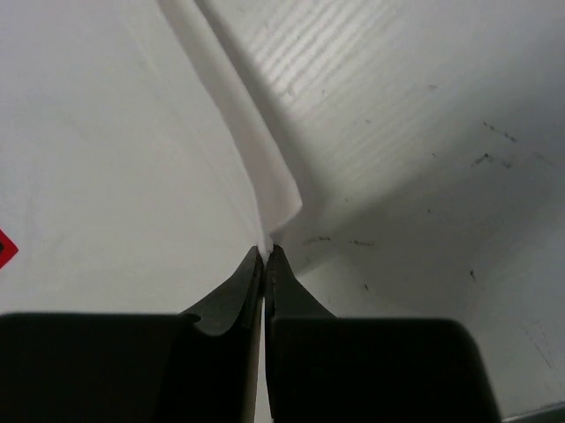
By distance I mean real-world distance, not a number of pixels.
As the crow flies, the spot at [284, 45] to the spot at [202, 100] is 4.9cm.
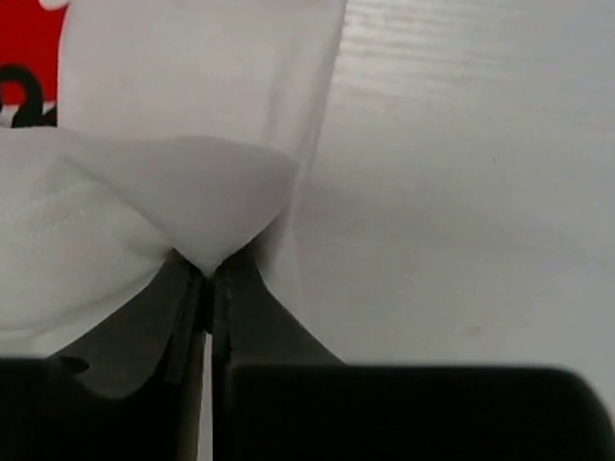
As the crow flies, the spot at [159, 190] to the spot at [33, 400] is 10.2cm.
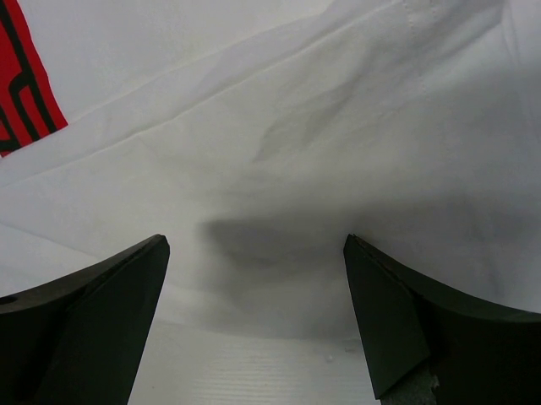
As the crow flies, the spot at [51, 251] to the spot at [435, 224] is 24.5cm.
